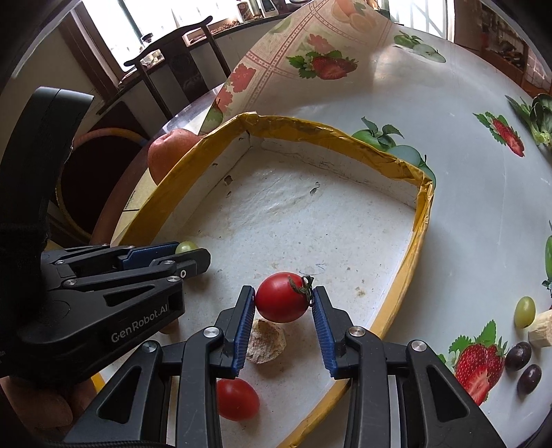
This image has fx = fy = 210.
Query: Give me the depth of pixel <235, 353>. (in centimeters)
Result: 7.3 centimeters or so.
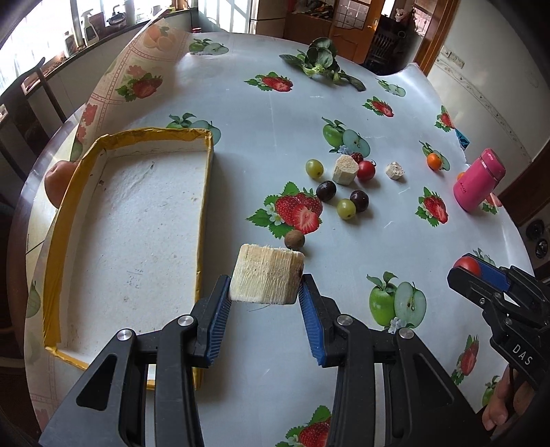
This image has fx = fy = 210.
Query: Give me the depth of pixel <436, 273>. (in centimeters)
Result: 22.4 centimeters or so.
